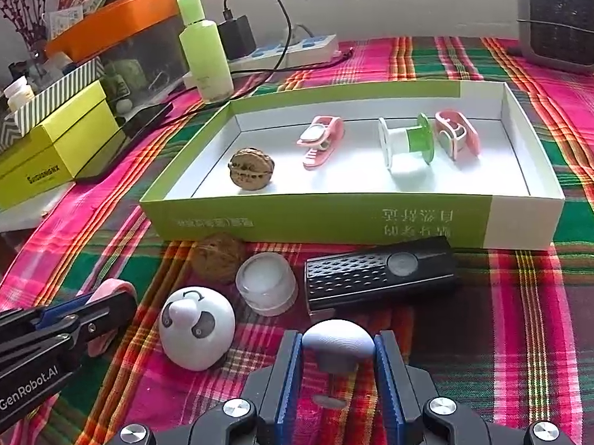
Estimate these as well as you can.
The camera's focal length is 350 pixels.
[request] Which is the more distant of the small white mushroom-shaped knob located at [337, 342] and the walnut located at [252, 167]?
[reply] walnut
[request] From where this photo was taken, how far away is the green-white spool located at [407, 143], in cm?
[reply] 20.8
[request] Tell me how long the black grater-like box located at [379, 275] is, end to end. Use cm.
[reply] 6.5
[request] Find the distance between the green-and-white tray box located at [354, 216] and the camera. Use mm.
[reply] 168
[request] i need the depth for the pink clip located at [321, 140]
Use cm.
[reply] 23.2
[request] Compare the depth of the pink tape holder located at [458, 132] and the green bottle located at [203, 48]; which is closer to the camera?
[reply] pink tape holder
